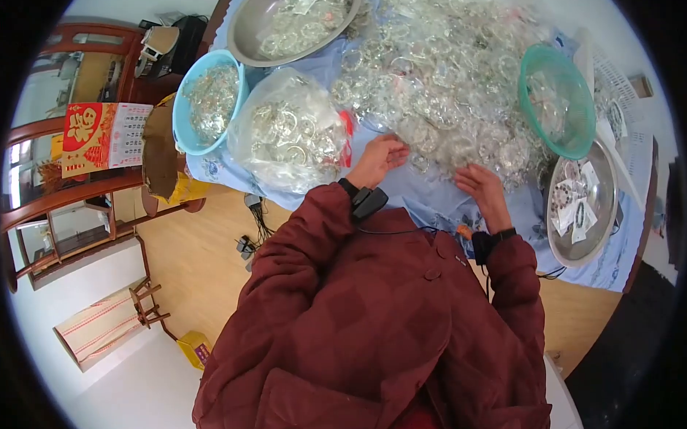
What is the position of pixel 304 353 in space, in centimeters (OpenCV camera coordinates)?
(-3.1, 11.1, 15.2)

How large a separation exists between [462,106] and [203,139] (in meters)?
0.696

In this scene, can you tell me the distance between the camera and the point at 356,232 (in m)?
0.382

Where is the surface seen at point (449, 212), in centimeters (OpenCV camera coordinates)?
(24.7, -0.4, 48.0)

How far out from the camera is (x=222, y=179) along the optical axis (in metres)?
0.638

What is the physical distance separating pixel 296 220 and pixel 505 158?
0.464 metres

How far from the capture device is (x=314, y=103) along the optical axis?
1.577 feet

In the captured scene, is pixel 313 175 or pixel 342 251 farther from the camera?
pixel 313 175

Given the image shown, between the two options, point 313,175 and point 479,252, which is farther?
point 313,175

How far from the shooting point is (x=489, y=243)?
14.23 inches

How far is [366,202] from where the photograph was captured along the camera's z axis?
36.1cm

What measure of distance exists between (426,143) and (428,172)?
76 millimetres

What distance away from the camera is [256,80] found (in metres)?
0.427

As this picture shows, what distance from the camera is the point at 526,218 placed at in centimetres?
44.3

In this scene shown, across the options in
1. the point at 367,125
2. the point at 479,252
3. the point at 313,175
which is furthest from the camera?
the point at 313,175

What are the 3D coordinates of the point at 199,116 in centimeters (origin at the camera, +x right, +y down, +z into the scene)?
(-43.4, -29.5, 52.4)

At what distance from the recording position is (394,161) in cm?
46.6

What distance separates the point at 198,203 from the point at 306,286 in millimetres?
1707

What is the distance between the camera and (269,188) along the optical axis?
61.2cm

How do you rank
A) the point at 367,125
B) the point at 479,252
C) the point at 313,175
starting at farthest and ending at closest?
the point at 313,175, the point at 367,125, the point at 479,252

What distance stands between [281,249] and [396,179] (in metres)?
0.317

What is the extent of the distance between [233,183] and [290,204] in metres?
0.216
